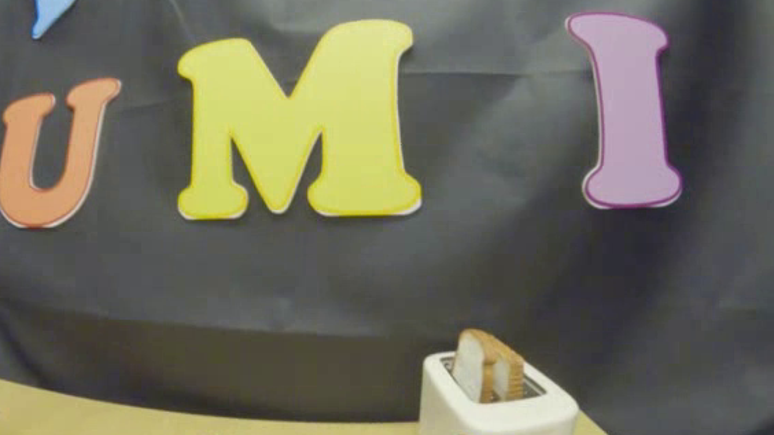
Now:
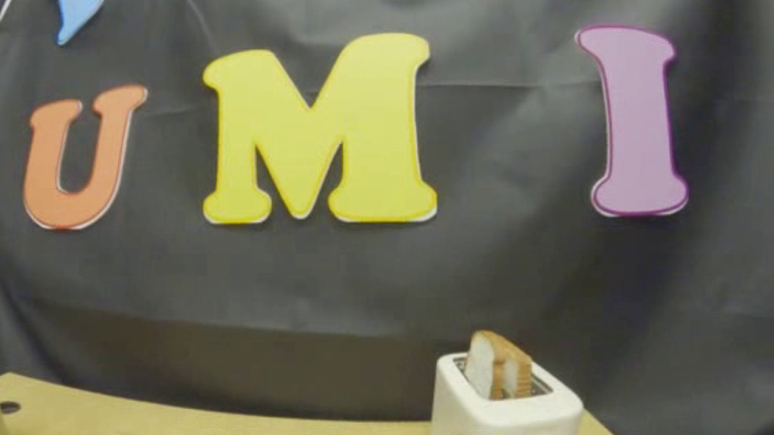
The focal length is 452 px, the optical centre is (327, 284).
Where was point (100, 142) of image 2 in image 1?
[73, 136]
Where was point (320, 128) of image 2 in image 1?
[298, 118]
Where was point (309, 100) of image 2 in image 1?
[287, 90]
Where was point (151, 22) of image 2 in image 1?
[126, 13]
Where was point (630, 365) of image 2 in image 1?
[624, 363]
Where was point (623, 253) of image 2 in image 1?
[615, 245]
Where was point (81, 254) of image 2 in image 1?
[54, 253]
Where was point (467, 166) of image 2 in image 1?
[452, 157]
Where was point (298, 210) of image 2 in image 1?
[276, 204]
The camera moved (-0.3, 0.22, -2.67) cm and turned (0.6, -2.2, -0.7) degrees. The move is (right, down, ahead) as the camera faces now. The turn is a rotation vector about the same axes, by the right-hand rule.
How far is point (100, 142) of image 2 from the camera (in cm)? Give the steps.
Match in image 1: (73, 136)
Lens distortion: too large to triangulate
Estimated depth ≈ 71.5 cm
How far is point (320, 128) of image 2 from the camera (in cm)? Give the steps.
Match in image 1: (298, 118)
Lens distortion: too large to triangulate
Estimated depth ≈ 61.0 cm
